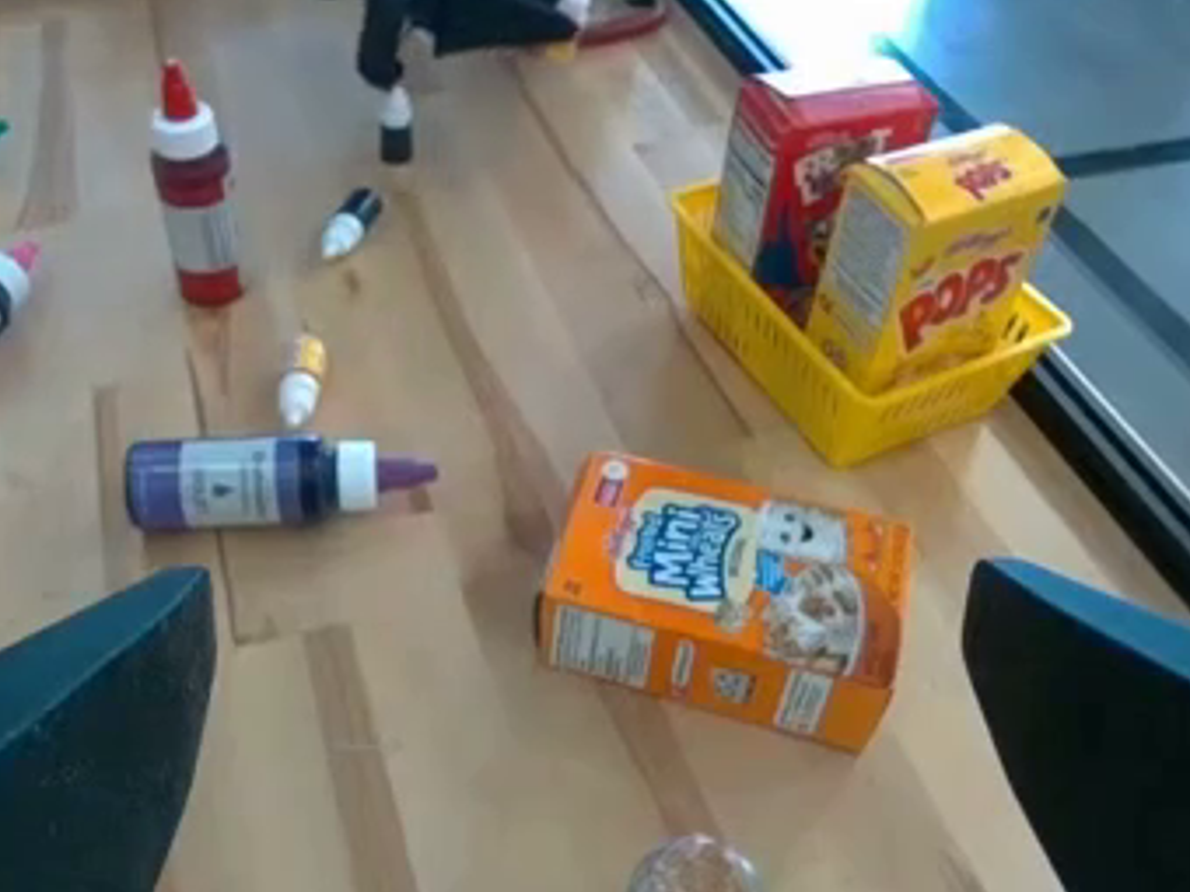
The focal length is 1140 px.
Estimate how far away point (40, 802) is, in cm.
7.4
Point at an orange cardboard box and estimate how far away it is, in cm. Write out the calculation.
Pixel: (722, 592)
Endpoints: (558, 548), (898, 643)
Size in pixels = √((898 - 558)² + (643 - 548)²) = 353 px
Physical size ≈ 11.9 cm
Depth = focal length × physical size / size in pixels = 1140 × 11.9 / 353 = 38.4 cm
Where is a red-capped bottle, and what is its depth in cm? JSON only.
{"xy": [187, 141], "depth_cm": 48.9}
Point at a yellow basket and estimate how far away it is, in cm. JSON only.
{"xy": [855, 421], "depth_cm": 46.0}
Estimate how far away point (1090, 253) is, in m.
2.00
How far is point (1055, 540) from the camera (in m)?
0.47
